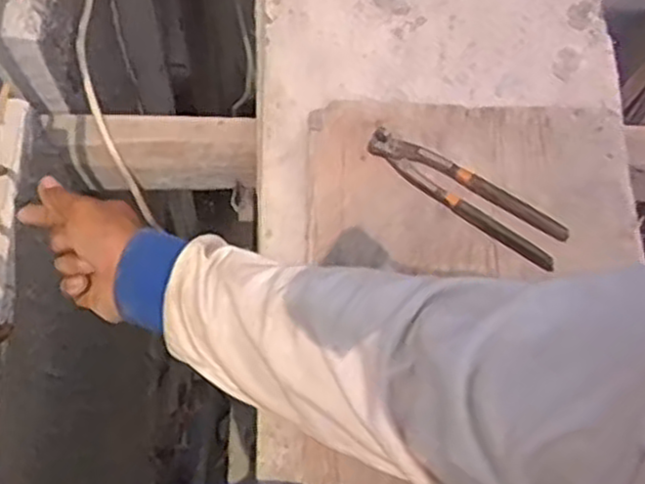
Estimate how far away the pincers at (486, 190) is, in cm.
79.2
